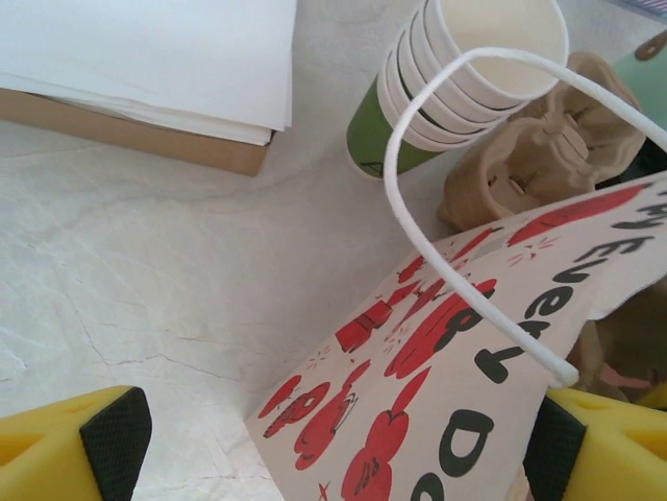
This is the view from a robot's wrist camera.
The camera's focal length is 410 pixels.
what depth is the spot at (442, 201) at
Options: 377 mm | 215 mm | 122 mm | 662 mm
377 mm
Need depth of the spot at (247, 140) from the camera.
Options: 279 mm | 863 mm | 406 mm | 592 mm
279 mm
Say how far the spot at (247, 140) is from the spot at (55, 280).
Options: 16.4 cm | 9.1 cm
16.4 cm
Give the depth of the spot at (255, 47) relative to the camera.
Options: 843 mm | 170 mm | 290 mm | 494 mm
290 mm
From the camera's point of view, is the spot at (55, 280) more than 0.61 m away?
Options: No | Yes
No
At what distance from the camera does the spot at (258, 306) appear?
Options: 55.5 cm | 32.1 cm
32.1 cm
